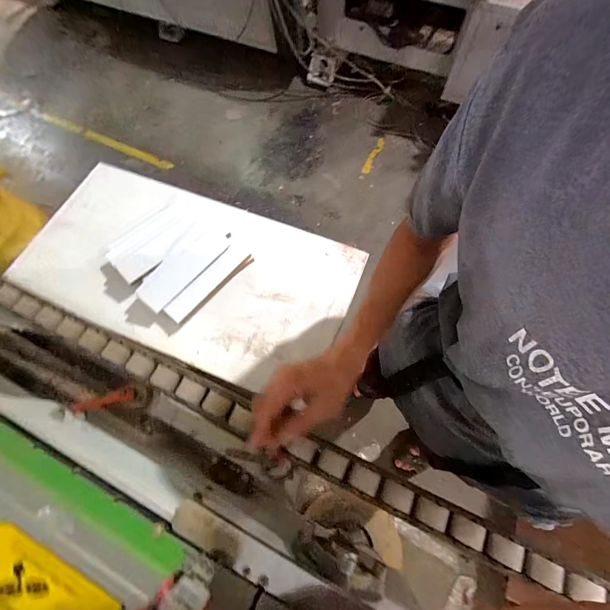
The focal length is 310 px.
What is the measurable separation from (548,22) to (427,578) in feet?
3.275

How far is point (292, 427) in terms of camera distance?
1.144 feet

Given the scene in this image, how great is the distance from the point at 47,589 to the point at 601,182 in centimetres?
41.3

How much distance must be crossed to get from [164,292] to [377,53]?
94.52 inches

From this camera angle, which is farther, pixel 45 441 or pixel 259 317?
pixel 259 317

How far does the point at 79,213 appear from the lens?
0.688m

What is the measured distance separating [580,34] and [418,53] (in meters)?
2.373

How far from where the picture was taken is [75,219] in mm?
678

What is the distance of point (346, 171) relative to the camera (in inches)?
72.16

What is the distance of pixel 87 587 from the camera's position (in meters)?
0.224

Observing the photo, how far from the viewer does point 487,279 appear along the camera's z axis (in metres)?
0.255

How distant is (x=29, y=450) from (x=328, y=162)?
6.453 ft

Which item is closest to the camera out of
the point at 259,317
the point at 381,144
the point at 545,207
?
the point at 545,207

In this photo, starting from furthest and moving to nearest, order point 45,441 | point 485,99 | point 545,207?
point 45,441 → point 485,99 → point 545,207

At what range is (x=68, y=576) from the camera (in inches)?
8.84

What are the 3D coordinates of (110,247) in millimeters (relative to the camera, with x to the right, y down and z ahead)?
(-400, -118, 645)

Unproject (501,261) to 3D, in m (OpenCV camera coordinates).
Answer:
(0.148, -0.033, 0.235)

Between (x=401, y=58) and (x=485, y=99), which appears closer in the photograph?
(x=485, y=99)

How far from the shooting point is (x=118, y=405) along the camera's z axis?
56.6 cm

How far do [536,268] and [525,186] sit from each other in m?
0.054

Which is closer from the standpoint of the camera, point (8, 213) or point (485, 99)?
point (485, 99)

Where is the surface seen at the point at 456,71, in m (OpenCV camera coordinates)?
(0.855, -1.322, 1.768)

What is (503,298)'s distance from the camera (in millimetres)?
242
